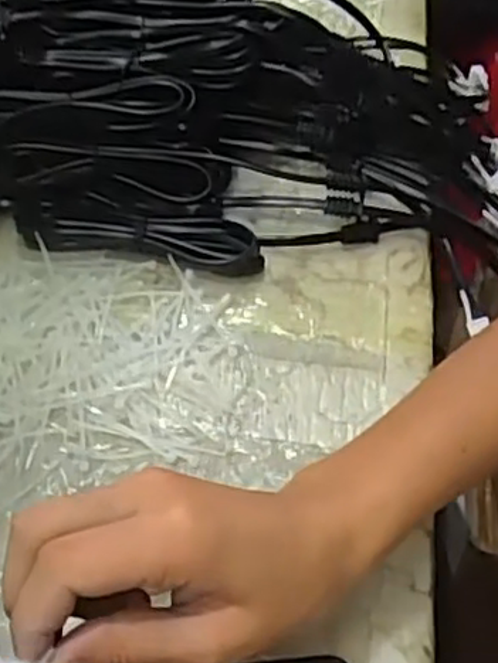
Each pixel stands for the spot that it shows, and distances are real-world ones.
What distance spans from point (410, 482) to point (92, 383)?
0.176 metres

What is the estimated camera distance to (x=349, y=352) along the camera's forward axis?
18.55 inches

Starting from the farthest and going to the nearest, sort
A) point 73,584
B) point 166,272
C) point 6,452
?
point 166,272 → point 6,452 → point 73,584

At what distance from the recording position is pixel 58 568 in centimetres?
26.1

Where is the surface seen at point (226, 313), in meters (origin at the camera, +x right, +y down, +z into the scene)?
(-0.013, -0.009, 0.485)

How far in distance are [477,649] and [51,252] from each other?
607 millimetres

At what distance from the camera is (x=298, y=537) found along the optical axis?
0.298 meters

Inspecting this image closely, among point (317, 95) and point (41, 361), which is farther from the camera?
point (317, 95)

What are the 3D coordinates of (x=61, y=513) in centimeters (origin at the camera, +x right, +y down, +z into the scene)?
(-6.2, 6.0, 28.0)

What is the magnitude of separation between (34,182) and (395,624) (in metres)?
0.325

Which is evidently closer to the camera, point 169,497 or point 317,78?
point 169,497

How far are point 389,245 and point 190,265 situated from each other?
0.122 m

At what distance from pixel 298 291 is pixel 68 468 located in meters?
0.173

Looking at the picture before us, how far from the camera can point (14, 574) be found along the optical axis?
27.4cm

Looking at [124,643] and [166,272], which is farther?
[166,272]

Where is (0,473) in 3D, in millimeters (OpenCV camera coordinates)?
(-119, 68, 405)

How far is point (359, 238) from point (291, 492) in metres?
0.240

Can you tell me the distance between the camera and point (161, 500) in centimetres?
28.2

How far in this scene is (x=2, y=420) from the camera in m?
0.422

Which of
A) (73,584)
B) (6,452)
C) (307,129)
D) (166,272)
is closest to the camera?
(73,584)

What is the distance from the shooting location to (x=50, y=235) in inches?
19.92

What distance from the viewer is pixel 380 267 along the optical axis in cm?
52.4

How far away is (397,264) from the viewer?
1.727ft
